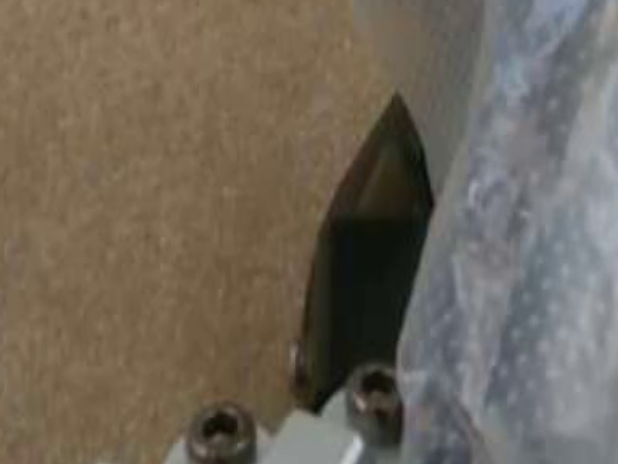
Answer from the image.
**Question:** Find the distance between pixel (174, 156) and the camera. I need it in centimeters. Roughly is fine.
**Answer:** That's 42 cm.

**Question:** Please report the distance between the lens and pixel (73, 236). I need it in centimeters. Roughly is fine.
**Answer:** 40 cm, roughly.

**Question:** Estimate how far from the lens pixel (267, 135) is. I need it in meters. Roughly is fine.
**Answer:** That's 0.43 m.

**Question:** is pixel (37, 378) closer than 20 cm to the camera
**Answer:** no

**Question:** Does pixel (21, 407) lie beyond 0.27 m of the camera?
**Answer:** yes

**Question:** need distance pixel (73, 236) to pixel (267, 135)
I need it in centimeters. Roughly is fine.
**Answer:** About 11 cm, straight-line.

